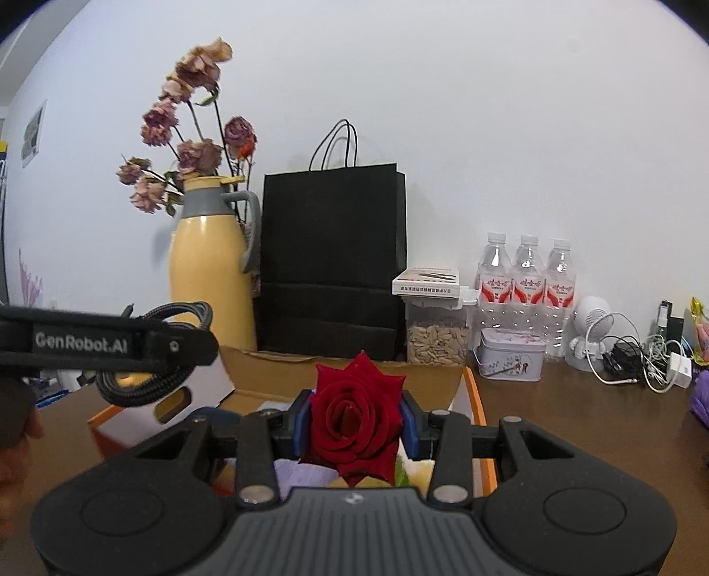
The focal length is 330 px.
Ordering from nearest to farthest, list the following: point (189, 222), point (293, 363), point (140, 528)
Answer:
point (140, 528), point (293, 363), point (189, 222)

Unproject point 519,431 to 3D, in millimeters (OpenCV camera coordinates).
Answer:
(46, 31, 80)

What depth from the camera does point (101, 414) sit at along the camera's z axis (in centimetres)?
22.7

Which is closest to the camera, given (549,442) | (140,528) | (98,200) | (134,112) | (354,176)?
(140,528)

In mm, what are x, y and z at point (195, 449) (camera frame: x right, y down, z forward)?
(-39, 32, 69)

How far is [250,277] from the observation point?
511 mm

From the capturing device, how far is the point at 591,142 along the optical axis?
0.444m

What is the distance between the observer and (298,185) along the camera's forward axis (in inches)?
21.13

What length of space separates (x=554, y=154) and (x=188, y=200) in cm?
64.9

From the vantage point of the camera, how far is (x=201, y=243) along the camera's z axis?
17.54 inches

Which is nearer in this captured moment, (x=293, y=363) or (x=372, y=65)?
(x=293, y=363)

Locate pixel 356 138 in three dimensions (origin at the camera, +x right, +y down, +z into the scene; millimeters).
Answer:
(1, -348, 567)

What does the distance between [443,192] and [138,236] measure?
84.6 cm

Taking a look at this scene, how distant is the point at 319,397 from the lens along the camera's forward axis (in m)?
0.116

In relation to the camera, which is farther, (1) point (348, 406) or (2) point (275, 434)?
(1) point (348, 406)

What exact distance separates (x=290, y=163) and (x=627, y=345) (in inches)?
30.57

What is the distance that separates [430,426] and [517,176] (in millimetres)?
580

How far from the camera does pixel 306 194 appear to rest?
534 millimetres

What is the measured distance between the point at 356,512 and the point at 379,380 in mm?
74

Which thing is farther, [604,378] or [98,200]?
[98,200]

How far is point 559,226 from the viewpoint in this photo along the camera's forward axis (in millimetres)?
512

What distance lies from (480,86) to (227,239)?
542 millimetres

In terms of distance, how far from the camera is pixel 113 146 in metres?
0.761
